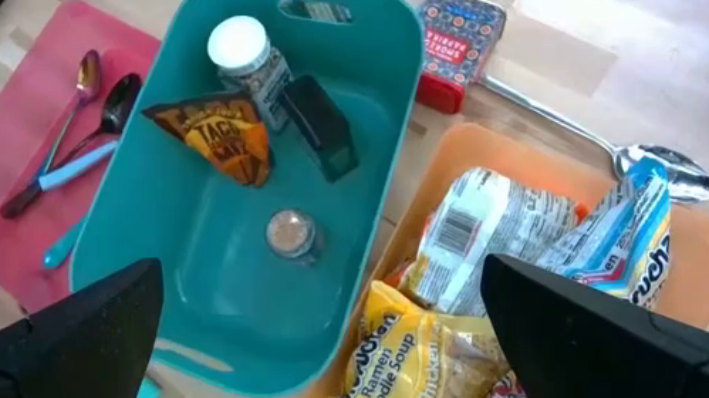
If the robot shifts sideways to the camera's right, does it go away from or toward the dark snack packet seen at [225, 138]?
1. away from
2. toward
1
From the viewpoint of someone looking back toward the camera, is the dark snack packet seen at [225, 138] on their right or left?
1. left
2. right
2
